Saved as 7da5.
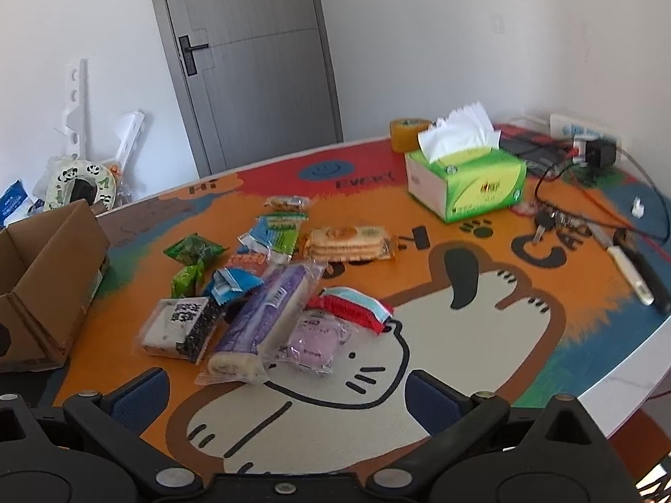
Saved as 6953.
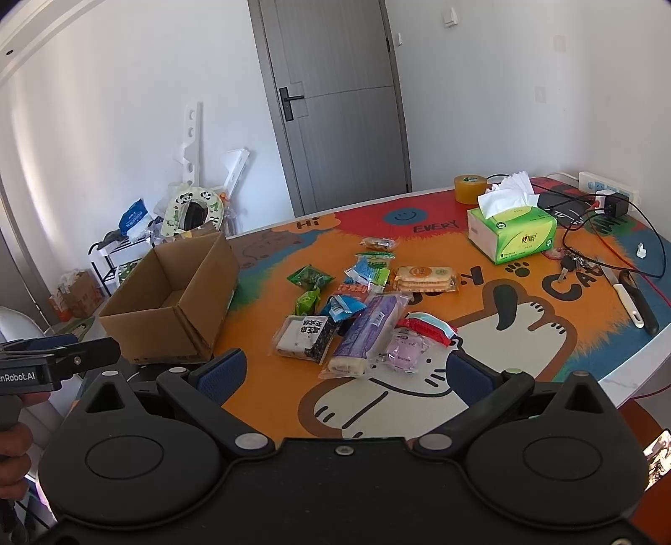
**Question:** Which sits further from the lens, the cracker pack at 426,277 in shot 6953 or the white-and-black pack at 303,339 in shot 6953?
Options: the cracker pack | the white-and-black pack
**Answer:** the cracker pack

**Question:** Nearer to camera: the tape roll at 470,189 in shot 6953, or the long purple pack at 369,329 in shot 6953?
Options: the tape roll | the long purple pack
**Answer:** the long purple pack

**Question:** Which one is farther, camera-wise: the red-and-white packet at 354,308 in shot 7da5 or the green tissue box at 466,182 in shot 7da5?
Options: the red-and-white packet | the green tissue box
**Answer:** the green tissue box

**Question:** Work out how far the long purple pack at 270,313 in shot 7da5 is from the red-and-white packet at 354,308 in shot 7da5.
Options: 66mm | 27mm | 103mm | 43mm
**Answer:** 66mm

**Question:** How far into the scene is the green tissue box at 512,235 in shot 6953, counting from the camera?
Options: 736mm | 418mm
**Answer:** 418mm

